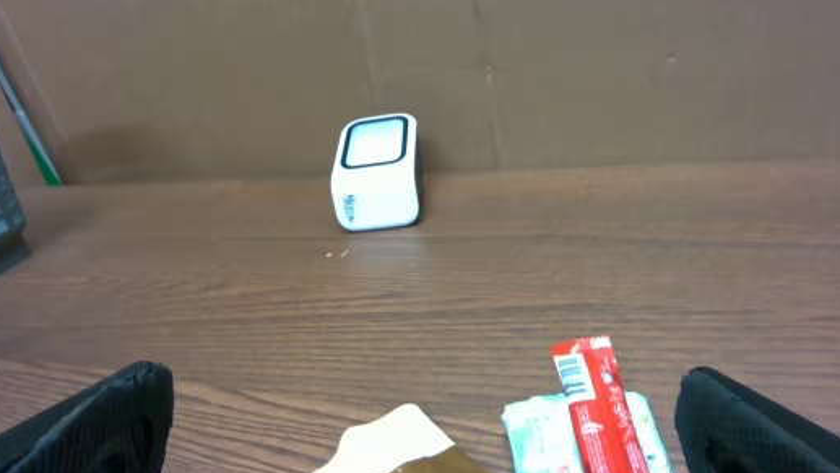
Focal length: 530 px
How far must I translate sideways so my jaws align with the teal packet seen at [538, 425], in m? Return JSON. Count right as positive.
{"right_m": 0.055}

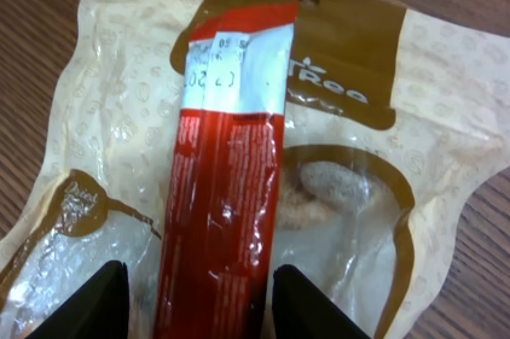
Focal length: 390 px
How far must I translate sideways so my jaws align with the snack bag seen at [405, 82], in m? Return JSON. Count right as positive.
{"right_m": 0.065}

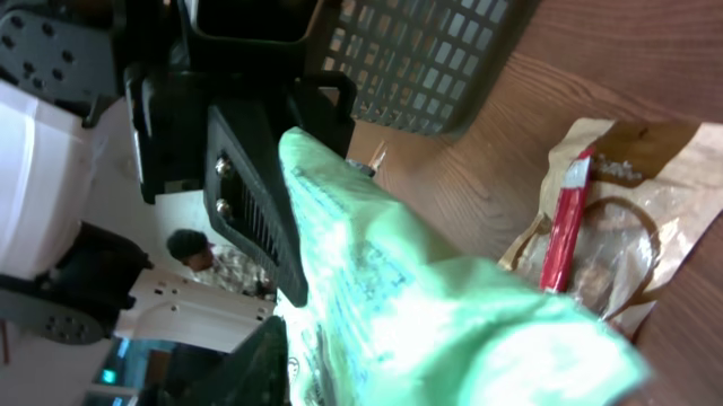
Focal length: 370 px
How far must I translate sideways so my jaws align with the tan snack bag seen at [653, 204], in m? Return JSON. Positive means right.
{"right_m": 0.200}

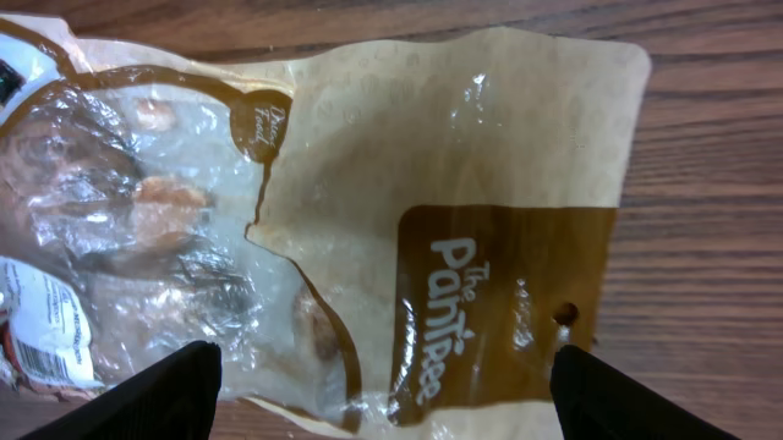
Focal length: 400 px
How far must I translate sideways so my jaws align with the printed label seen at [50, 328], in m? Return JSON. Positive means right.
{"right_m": -0.119}

